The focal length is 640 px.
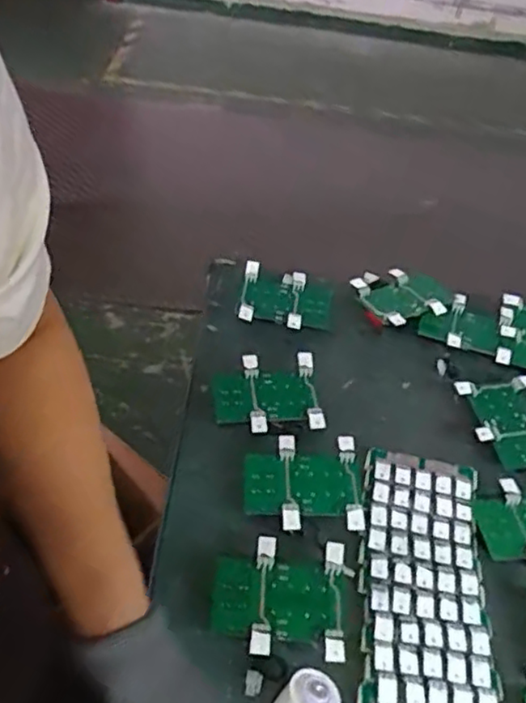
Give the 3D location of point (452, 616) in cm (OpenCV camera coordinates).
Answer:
(18.1, 25.3, 58.9)

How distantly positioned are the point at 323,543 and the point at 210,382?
0.798 ft

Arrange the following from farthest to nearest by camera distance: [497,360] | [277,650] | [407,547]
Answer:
1. [497,360]
2. [407,547]
3. [277,650]

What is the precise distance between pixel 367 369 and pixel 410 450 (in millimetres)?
132

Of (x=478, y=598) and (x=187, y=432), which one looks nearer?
(x=478, y=598)

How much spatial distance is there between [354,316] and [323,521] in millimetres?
338

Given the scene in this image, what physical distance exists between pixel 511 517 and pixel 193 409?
375 millimetres

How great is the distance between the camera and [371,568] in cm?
61.7

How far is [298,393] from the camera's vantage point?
747 millimetres

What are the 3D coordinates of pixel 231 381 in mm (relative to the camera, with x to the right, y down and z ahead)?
(-38, 37, 758)

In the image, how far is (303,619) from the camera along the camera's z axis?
1.853 ft

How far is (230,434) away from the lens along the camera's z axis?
71.4 centimetres

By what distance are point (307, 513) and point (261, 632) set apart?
0.14m

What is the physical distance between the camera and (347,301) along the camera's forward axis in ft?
2.92

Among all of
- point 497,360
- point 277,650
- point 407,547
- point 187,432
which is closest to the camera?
point 277,650

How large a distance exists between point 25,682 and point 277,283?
0.57 meters

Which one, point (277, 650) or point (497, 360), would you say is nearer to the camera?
point (277, 650)

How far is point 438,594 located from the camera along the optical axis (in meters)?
0.60

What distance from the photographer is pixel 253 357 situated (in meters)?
0.76

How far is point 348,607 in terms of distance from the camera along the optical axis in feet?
1.99

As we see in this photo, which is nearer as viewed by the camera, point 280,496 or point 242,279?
point 280,496

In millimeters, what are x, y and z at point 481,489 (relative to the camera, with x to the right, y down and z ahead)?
(244, 154, 697)

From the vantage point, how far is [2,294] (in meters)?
0.28
